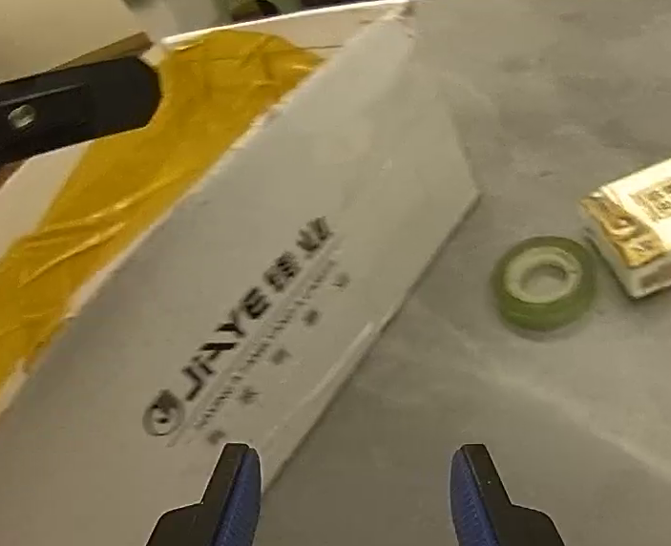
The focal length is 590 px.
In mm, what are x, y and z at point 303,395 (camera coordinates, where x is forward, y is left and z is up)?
(244, 14, -51)

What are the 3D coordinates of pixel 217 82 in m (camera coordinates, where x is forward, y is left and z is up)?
(0.387, 0.082, 0.132)

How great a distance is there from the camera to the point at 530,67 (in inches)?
15.47

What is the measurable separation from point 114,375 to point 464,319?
160mm

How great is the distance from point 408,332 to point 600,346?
3.58 inches

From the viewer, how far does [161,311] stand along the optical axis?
187 millimetres

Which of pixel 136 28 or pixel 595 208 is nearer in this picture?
pixel 595 208

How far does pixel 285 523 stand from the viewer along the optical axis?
0.767 ft

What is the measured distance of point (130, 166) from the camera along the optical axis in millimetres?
397

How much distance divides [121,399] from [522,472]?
5.82 inches

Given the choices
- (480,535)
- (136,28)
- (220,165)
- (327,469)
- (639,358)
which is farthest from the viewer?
(136,28)

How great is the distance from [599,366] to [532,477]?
55mm

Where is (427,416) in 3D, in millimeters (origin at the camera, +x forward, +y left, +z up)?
(241, -39, -60)

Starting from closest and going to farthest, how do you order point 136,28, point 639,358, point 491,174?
point 639,358
point 491,174
point 136,28

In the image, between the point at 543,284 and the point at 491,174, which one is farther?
the point at 491,174

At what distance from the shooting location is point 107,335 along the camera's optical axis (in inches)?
6.87

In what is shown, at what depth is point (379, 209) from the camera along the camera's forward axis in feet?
0.829

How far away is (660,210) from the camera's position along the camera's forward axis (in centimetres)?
22.8

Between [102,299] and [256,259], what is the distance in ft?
0.195

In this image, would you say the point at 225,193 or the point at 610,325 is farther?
the point at 610,325

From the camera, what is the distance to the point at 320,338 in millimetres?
242

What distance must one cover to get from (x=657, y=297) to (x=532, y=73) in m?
0.218

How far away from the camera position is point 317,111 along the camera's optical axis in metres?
0.218
